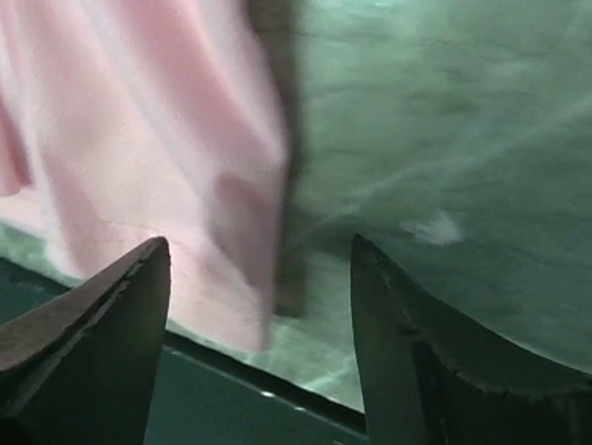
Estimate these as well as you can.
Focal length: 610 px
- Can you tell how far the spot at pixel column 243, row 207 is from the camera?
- Roughly 15.0 centimetres.
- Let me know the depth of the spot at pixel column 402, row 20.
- Roughly 11.5 centimetres.
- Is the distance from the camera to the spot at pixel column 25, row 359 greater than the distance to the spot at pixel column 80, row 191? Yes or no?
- No.
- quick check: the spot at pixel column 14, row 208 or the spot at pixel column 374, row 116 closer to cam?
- The spot at pixel column 374, row 116.
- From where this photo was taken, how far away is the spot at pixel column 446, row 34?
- Roughly 11.2 centimetres.
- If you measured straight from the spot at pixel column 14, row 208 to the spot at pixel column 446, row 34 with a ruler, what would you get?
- Roughly 16.6 centimetres.
